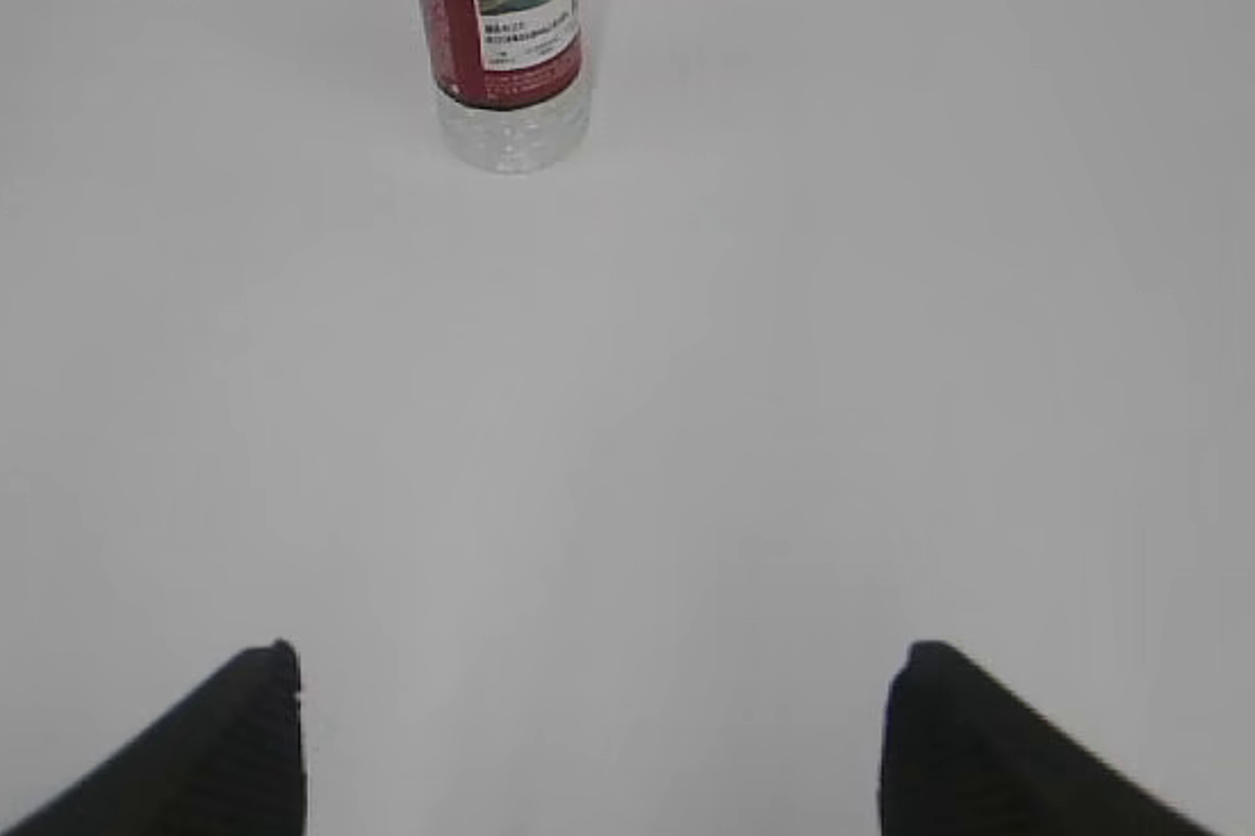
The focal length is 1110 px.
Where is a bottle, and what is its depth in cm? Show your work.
Location: (497, 1)
Endpoints: (430, 61), (582, 47)
Apparent size = sqrt((582 - 430)**2 + (61 - 47)**2) = 153 px
Physical size ~ 6.0 cm
Distance = focal length * physical size / apparent size = 1110 * 6.0 / 153 = 43.5 cm
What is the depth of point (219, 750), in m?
0.09
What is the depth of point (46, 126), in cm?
49.7
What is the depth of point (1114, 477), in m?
0.39
